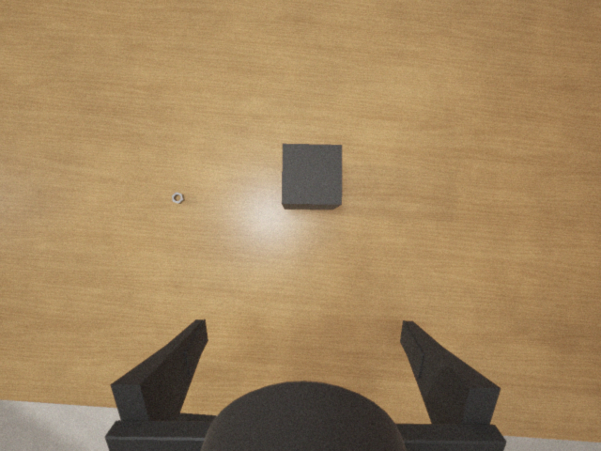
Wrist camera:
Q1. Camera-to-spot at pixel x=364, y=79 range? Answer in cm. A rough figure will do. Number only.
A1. 25

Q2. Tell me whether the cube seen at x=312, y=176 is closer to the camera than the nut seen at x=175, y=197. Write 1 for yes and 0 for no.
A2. 1

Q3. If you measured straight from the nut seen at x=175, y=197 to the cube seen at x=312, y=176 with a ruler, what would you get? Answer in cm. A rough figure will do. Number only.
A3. 14

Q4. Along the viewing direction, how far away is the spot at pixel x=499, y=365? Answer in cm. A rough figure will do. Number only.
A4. 24

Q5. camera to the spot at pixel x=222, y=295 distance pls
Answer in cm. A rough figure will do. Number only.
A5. 24

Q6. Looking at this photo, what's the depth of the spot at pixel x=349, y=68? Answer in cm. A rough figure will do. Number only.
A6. 25

